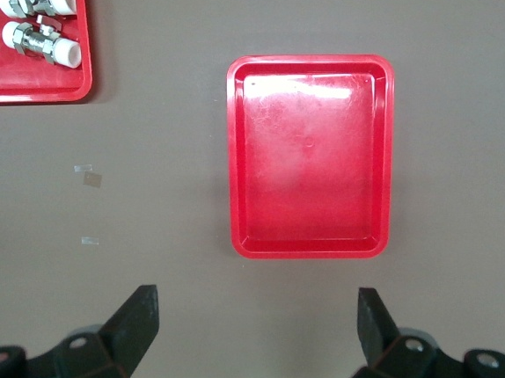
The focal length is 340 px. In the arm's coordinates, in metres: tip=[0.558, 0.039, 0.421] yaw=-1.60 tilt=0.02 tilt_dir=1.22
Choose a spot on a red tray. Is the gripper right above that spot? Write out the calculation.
Red tray: pixel (310, 121)
Going straight down, the gripper lands at: (280, 178)
Error right in the picture ≈ 0.051 m
Error up in the picture ≈ 0.097 m
Picture right, in the arm's axes = (cos(yaw), sin(yaw)) = (cos(-1.60), sin(-1.60)) = (-0.029, -1.000)
Picture up, in the arm's axes = (-sin(yaw), cos(yaw)) = (1.000, -0.029)
Move = error right × picture right + error up × picture up = 0.051 × (-0.029, -1.000) + 0.097 × (1.000, -0.029) = (0.096, -0.054) m
Target = tip + move = (0.558, 0.039) + (0.096, -0.054) = (0.654, -0.015) m
Distance to move = √(0.096² + (-0.054)²) = 0.110 m
Lined up (within 0.02 m)? 0.110 ≥ 0.02, so no
